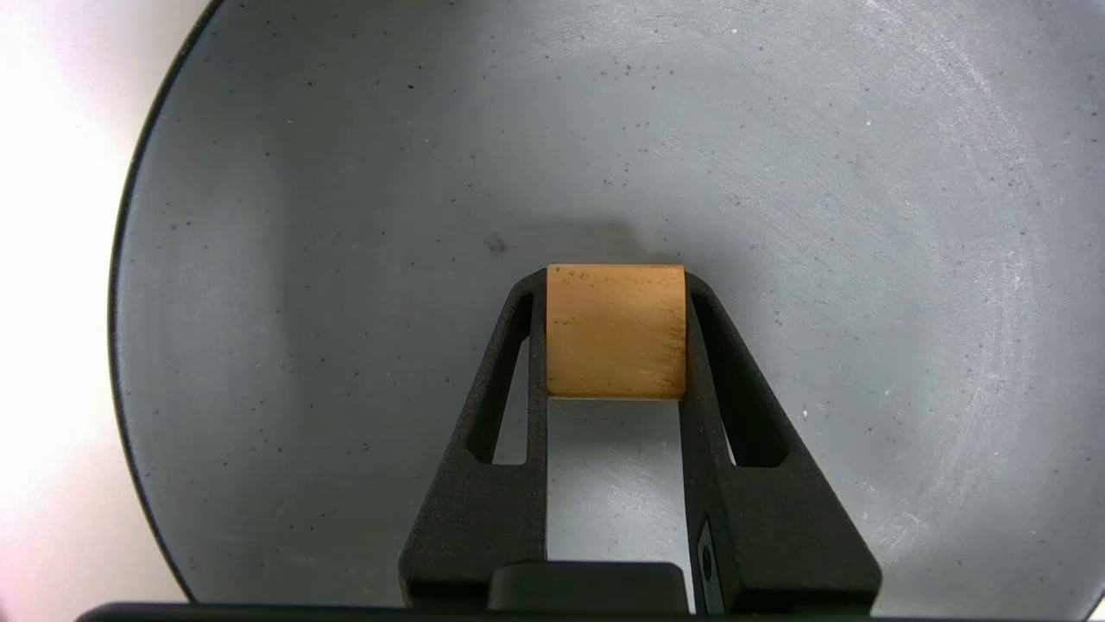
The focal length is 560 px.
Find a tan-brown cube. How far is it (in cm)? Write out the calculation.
Position in the image: (615, 330)
Edges: (546, 332), (686, 332)
Apparent size = 686 - 546 = 140 px
Actual size ≈ 3.0 cm
Depth = focal length · actual size / apparent size = 560 · 3.0 / 140 = 12.0 cm
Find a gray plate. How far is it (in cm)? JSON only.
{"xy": [302, 259], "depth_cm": 13.2}
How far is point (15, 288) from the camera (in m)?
0.142
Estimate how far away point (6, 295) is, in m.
0.142
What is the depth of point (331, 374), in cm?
13.6
